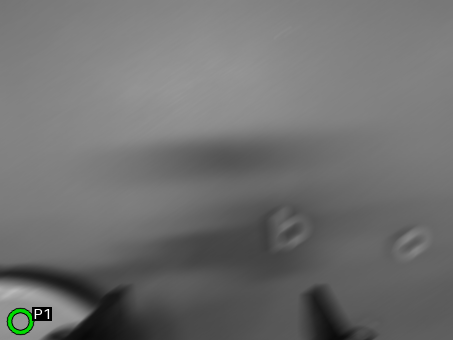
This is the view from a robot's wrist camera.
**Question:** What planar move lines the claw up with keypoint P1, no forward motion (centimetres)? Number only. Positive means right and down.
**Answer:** (-16.7, 6.0)

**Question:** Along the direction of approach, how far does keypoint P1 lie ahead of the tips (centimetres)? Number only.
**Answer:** 7.5

